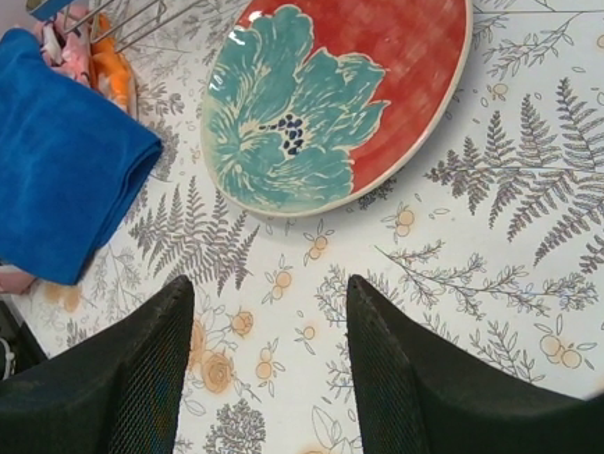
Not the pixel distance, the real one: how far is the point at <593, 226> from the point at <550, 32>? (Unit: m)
0.115
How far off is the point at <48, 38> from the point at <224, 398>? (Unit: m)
0.427
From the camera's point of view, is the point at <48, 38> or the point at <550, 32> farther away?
point at <48, 38>
